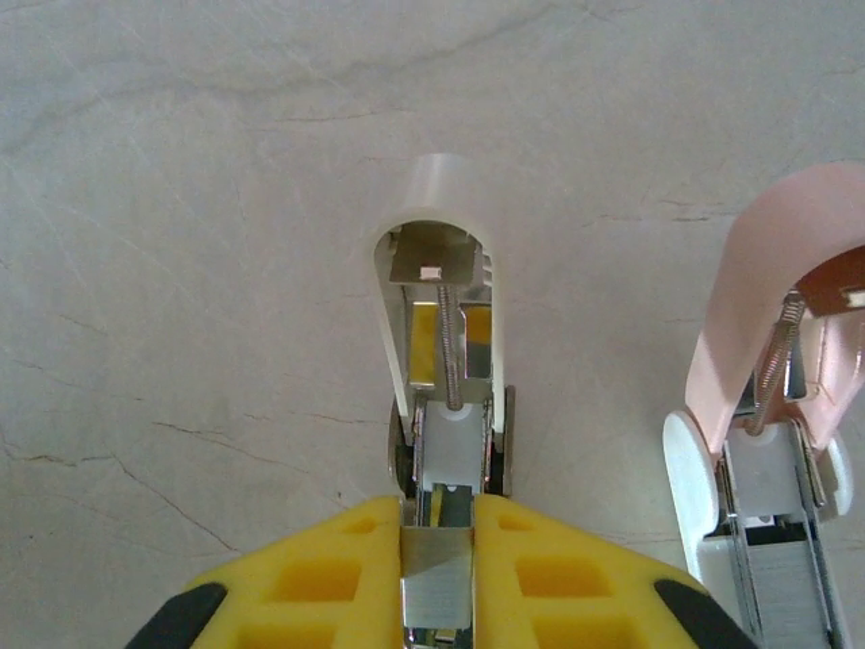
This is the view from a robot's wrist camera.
my fingertips and the white stapler at (439, 217): how far apart?
(A) 29 mm
(B) 186 mm
(C) 100 mm
(D) 53 mm
(D)
Fingertips: closer than 100 mm to the pink stapler at (777, 271)?
(A) Yes
(B) No
(A)
